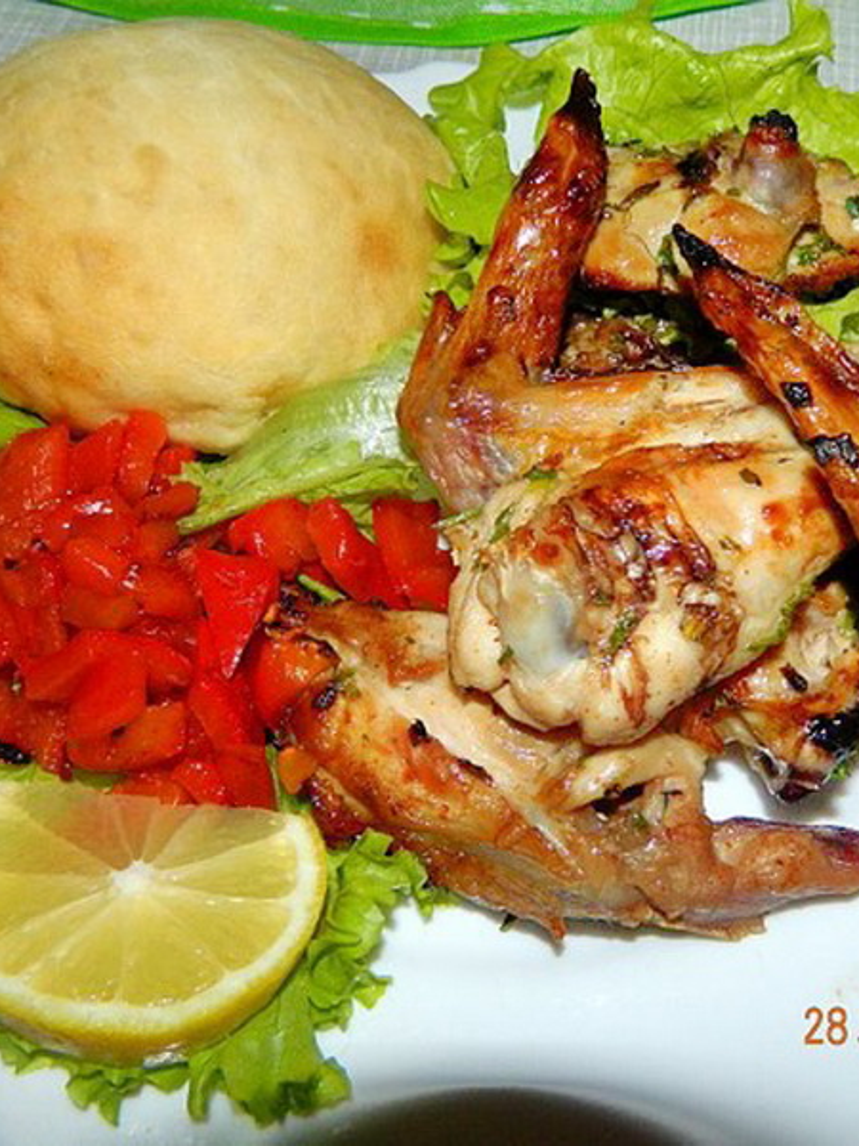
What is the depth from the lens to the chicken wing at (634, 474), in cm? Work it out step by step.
Edge pixels: (518, 177), (781, 635)
Actual size across the line of sight ≈ 8.8 cm
Apparent size = sqrt((781 - 518)^2 + (635 - 177)^2) = 528 px
Focal length ≈ 1100 px
Distance from the camera = focal length * actual size / apparent size = 1100 * 8.8 / 528 = 18.3 cm
